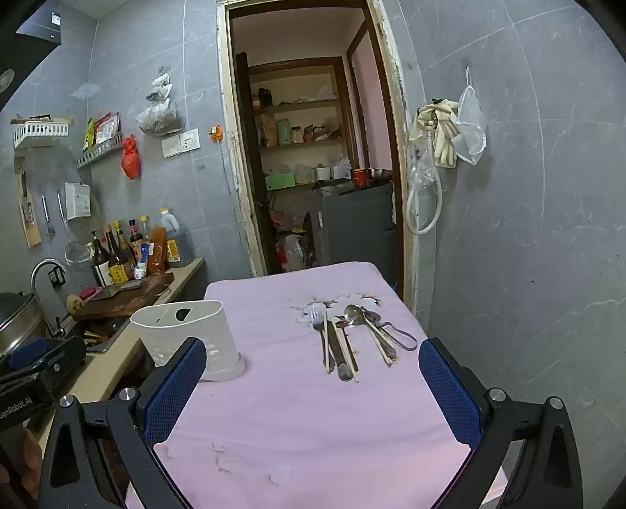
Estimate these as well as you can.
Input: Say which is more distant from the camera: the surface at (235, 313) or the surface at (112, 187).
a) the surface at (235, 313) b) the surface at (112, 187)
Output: b
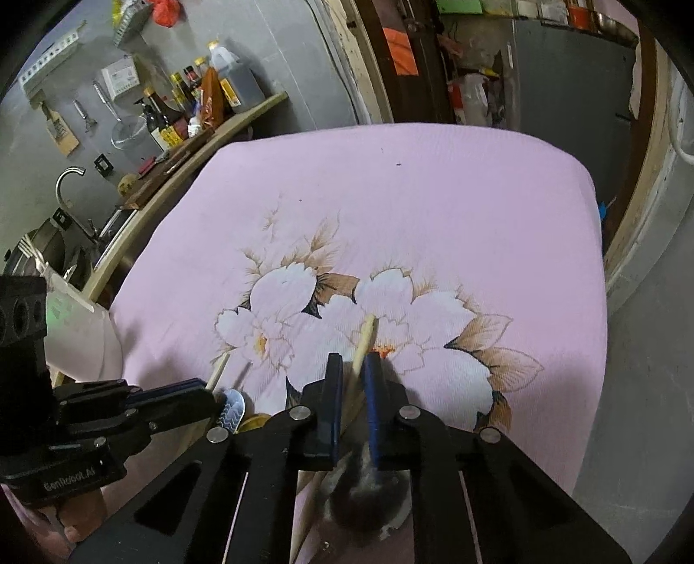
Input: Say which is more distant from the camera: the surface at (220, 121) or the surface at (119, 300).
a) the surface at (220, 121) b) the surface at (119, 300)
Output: a
